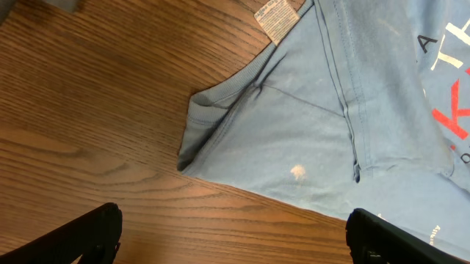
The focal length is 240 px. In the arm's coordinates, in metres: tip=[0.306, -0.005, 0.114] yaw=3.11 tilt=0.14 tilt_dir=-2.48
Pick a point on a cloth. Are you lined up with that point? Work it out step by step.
Cloth: pixel (328, 131)
Spot straight below the gripper: (220, 122)
Offset right in the picture ≈ 0.099 m
Offset up in the picture ≈ -0.011 m
Picture right, in the arm's axes = (cos(yaw), sin(yaw)) = (cos(3.11), sin(3.11)) = (-1.000, 0.032)
Picture up, in the arm's axes = (-sin(yaw), cos(yaw)) = (-0.032, -1.000)
Move = offset right × picture right + offset up × picture up = 0.099 × (-1.000, 0.032) + (-0.011) × (-0.032, -1.000) = (-0.099, 0.014) m
Goal = tip + move = (0.306, -0.005) + (-0.099, 0.014) = (0.207, 0.009) m
Distance to move = √((-0.099)² + 0.014²) = 0.100 m
Lined up (within 0.02 m)? 0.100 ≥ 0.02, so no
